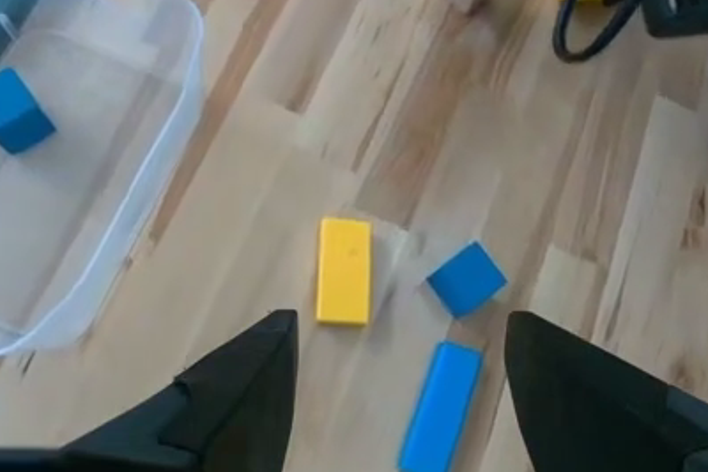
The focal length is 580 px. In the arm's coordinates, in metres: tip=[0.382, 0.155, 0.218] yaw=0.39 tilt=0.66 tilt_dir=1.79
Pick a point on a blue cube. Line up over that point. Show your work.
Blue cube: at (11, 119)
Going straight down, the gripper lands at: (325, 393)
Gap right in the picture ≈ -0.174 m
Gap up in the picture ≈ 0.140 m
Picture right, in the arm's axes = (cos(yaw), sin(yaw)) = (cos(0.39), sin(0.39)) = (0.925, 0.380)
Picture up, in the arm's axes = (-sin(yaw), cos(yaw)) = (-0.380, 0.925)
Move = gap right × picture right + gap up × picture up = -0.174 × (0.925, 0.380) + 0.140 × (-0.380, 0.925) = (-0.214, 0.063) m
Target = tip + move = (0.382, 0.155) + (-0.214, 0.063) = (0.168, 0.218) m
Distance to move = √((-0.214)² + 0.063²) = 0.223 m
Lined up already (within 0.02 m)? 0.223 ≥ 0.02, so no
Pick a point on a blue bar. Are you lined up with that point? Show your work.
Blue bar: at (455, 365)
Going straight down, the gripper lands at: (325, 393)
Gap right in the picture ≈ 0.072 m
Gap up in the picture ≈ 0.016 m
Picture right, in the arm's axes = (cos(yaw), sin(yaw)) = (cos(0.39), sin(0.39)) = (0.925, 0.380)
Picture up, in the arm's axes = (-sin(yaw), cos(yaw)) = (-0.380, 0.925)
Move = gap right × picture right + gap up × picture up = 0.072 × (0.925, 0.380) + 0.016 × (-0.380, 0.925) = (0.061, 0.042) m
Target = tip + move = (0.382, 0.155) + (0.061, 0.042) = (0.443, 0.197) m
Distance to move = √(0.061² + 0.042²) = 0.074 m
Lined up (within 0.02 m)? 0.074 ≥ 0.02, so no
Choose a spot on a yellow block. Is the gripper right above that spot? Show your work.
Yellow block: at (346, 234)
Going straight down, the gripper lands at: (325, 393)
Gap right in the picture ≈ 0.009 m
Gap up in the picture ≈ 0.090 m
Picture right, in the arm's axes = (cos(yaw), sin(yaw)) = (cos(0.39), sin(0.39)) = (0.925, 0.380)
Picture up, in the arm's axes = (-sin(yaw), cos(yaw)) = (-0.380, 0.925)
Move = gap right × picture right + gap up × picture up = 0.009 × (0.925, 0.380) + 0.090 × (-0.380, 0.925) = (-0.026, 0.087) m
Target = tip + move = (0.382, 0.155) + (-0.026, 0.087) = (0.356, 0.242) m
Distance to move = √((-0.026)² + 0.087²) = 0.091 m
Lined up (within 0.02 m)? 0.091 ≥ 0.02, so no
